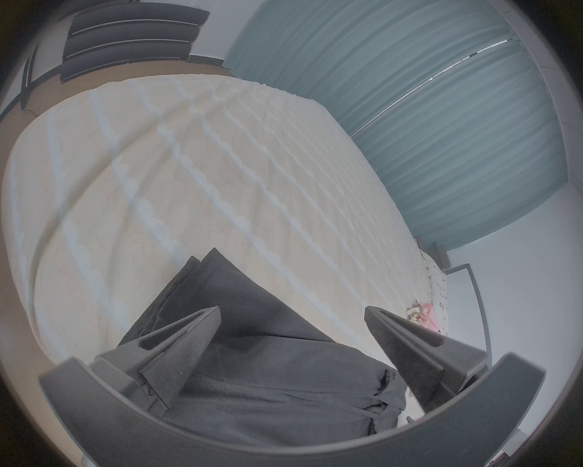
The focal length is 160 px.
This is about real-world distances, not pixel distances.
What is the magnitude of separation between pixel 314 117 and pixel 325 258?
0.674m

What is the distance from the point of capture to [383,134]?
1.097m

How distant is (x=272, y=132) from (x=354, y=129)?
125.3 cm

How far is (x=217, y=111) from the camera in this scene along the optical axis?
22.8cm

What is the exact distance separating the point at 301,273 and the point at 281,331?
0.086 m

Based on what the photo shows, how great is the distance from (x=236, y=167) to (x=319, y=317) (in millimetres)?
246

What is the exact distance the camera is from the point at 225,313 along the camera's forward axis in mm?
124

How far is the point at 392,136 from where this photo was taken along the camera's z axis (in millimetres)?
1075

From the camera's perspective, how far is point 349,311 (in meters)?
0.254

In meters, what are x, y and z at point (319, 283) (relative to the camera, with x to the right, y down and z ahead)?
(0.044, 0.076, 0.233)

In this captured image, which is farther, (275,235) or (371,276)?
(371,276)

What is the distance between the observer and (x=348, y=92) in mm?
992

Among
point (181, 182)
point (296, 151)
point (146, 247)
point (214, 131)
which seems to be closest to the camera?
point (146, 247)

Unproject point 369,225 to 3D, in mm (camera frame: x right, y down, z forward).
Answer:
(255, -25, 475)

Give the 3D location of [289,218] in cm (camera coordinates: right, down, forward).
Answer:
(-0.2, -2.4, 24.5)

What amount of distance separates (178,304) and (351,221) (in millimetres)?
386

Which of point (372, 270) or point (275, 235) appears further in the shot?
point (372, 270)

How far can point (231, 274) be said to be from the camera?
0.475 feet

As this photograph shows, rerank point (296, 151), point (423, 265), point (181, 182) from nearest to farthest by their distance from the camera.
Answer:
point (181, 182)
point (296, 151)
point (423, 265)

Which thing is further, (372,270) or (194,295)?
(372,270)

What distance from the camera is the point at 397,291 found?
0.459 meters

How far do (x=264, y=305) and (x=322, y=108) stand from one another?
47.37 inches

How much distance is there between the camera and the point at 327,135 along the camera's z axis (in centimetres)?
60.6
